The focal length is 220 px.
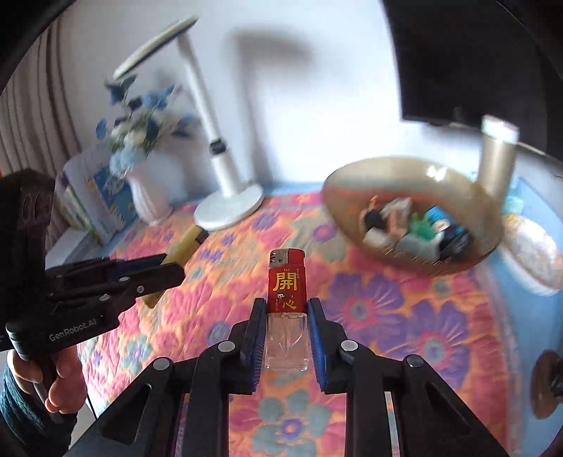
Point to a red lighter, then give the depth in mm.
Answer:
(287, 302), 120 mm

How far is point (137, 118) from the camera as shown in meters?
0.369

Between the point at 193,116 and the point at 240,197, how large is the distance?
23.6 cm

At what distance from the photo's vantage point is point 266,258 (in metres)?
0.314

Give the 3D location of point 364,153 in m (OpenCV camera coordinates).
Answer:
(0.177, -0.209, 0.418)

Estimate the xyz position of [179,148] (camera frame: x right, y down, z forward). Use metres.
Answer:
(-0.279, -0.271, 0.489)

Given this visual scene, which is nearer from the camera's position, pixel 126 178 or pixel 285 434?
pixel 285 434

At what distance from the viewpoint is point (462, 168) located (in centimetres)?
35.9

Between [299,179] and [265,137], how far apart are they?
0.424ft

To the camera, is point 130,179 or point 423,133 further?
point 130,179

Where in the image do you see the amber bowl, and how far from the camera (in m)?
(405, 176), 0.341 m

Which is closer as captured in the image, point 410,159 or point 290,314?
point 290,314

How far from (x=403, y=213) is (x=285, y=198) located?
23.6cm

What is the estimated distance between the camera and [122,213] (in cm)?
56.1

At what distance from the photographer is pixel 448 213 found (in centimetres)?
28.9

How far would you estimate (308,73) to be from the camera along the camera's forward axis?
325 millimetres

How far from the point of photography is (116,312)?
92mm

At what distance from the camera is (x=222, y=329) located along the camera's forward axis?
0.237m

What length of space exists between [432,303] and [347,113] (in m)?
0.381
